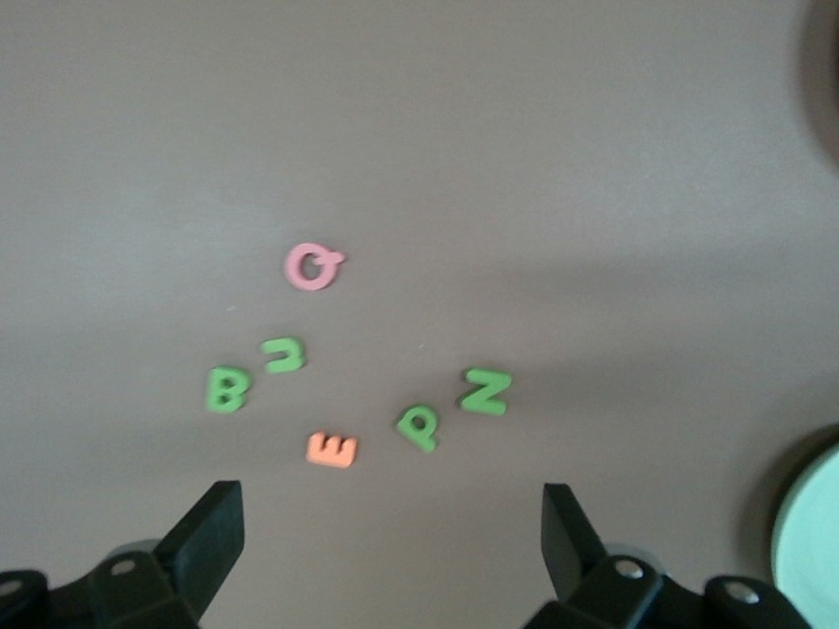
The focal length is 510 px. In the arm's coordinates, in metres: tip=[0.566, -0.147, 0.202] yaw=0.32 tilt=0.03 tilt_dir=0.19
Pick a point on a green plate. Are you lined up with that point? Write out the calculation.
Green plate: at (805, 536)
Going straight down, the gripper lands at: (400, 380)
Offset right in the picture ≈ 0.308 m
Offset up in the picture ≈ -0.133 m
Picture right, in the arm's axes = (cos(yaw), sin(yaw)) = (cos(0.32), sin(0.32)) = (0.949, 0.315)
Picture up, in the arm's axes = (-sin(yaw), cos(yaw)) = (-0.315, 0.949)
Move = offset right × picture right + offset up × picture up = 0.308 × (0.949, 0.315) + (-0.133) × (-0.315, 0.949) = (0.334, -0.029) m
New position = tip + move = (0.566, -0.147) + (0.334, -0.029) = (0.900, -0.176) m
Length of the move = √(0.334² + (-0.029)²) = 0.335 m
Lined up (within 0.02 m)? 0.335 ≥ 0.02, so no
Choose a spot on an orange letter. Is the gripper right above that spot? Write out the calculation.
Orange letter: at (333, 451)
Going straight down, the gripper lands at: (400, 380)
Offset right in the picture ≈ -0.050 m
Offset up in the picture ≈ -0.049 m
Picture right, in the arm's axes = (cos(yaw), sin(yaw)) = (cos(0.32), sin(0.32)) = (0.949, 0.315)
Picture up, in the arm's axes = (-sin(yaw), cos(yaw)) = (-0.315, 0.949)
Move = offset right × picture right + offset up × picture up = -0.050 × (0.949, 0.315) + (-0.049) × (-0.315, 0.949) = (-0.032, -0.062) m
New position = tip + move = (0.566, -0.147) + (-0.032, -0.062) = (0.534, -0.209) m
Length of the move = √((-0.032)² + (-0.062)²) = 0.070 m
Lined up (within 0.02 m)? 0.070 ≥ 0.02, so no
